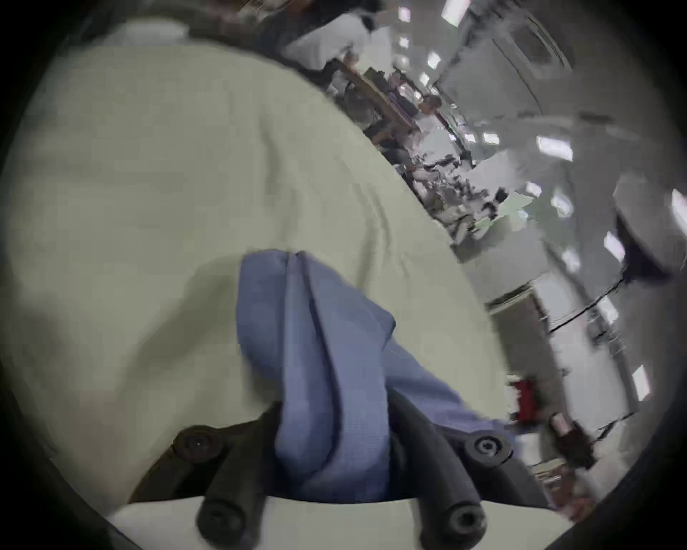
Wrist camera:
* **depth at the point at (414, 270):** 0.409 metres.
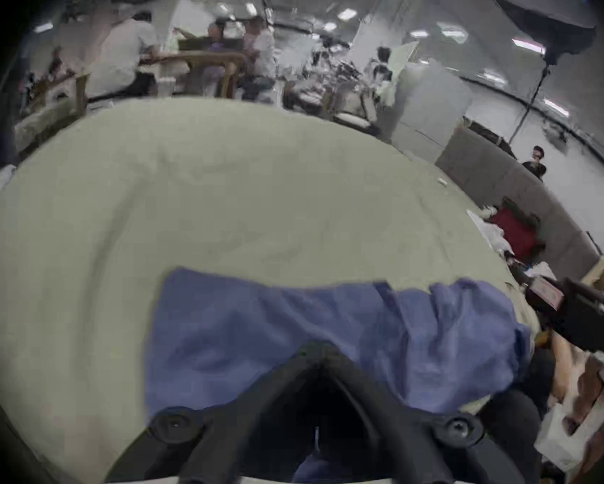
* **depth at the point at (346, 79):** 2.667 metres.
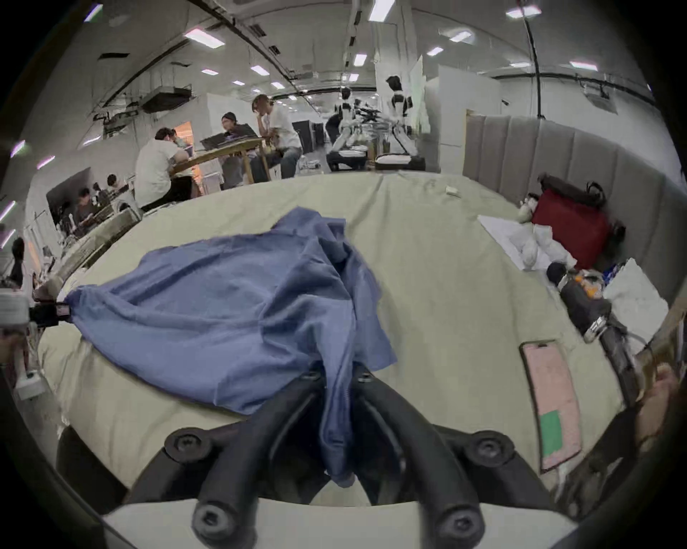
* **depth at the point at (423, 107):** 2.369 metres.
